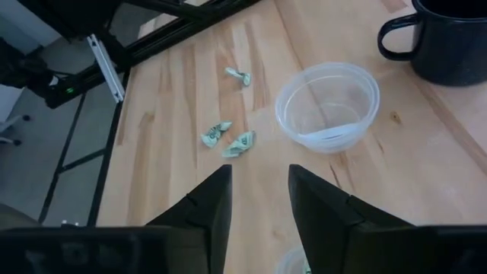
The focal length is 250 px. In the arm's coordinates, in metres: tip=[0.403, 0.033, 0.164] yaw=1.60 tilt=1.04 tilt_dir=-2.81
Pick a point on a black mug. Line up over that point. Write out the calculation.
Black mug: pixel (447, 57)
Spot straight below the gripper: (337, 249)
Offset right in the picture ≈ 0.146 m
Offset up in the picture ≈ 0.155 m
Picture right, in the arm's axes = (cos(yaw), sin(yaw)) = (cos(1.60), sin(1.60)) = (-0.029, 1.000)
Picture up, in the arm's axes = (-sin(yaw), cos(yaw)) = (-1.000, -0.029)
Move = offset right × picture right + offset up × picture up = 0.146 × (-0.029, 1.000) + 0.155 × (-1.000, -0.029) = (-0.159, 0.142) m
New position = tip + move = (0.403, 0.033) + (-0.159, 0.142) = (0.244, 0.175) m
Length of the move = √((-0.159)² + 0.142²) = 0.213 m
Already lined up (within 0.02 m)? 0.213 ≥ 0.02, so no
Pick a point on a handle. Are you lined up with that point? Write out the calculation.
Handle: pixel (408, 20)
Spot straight below the gripper: (337, 249)
Offset right in the picture ≈ 0.124 m
Offset up in the picture ≈ 0.192 m
Picture right, in the arm's axes = (cos(yaw), sin(yaw)) = (cos(1.60), sin(1.60)) = (-0.029, 1.000)
Picture up, in the arm's axes = (-sin(yaw), cos(yaw)) = (-1.000, -0.029)
Move = offset right × picture right + offset up × picture up = 0.124 × (-0.029, 1.000) + 0.192 × (-1.000, -0.029) = (-0.196, 0.118) m
New position = tip + move = (0.403, 0.033) + (-0.196, 0.118) = (0.207, 0.151) m
Length of the move = √((-0.196)² + 0.118²) = 0.229 m
Lined up (within 0.02 m)? 0.229 ≥ 0.02, so no
